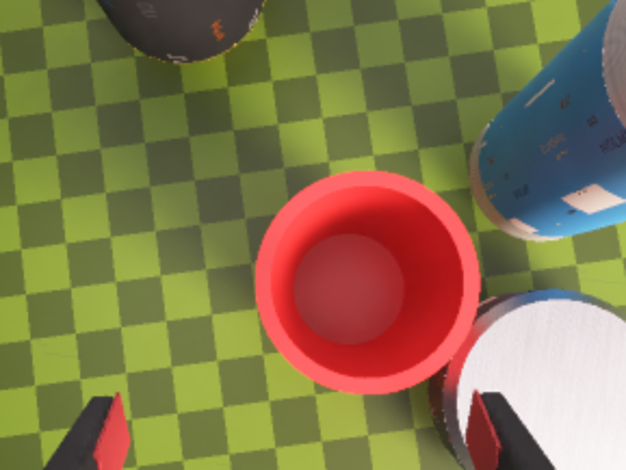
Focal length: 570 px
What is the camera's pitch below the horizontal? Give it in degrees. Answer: About 83°.
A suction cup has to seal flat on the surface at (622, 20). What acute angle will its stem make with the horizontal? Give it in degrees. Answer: About 0°.
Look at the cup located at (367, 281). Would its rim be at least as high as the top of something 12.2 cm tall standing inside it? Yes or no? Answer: No.
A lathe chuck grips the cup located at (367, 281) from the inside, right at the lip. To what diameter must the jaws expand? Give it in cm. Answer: About 5.9 cm.
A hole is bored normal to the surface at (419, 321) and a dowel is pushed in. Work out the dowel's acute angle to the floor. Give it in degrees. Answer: About 5°.
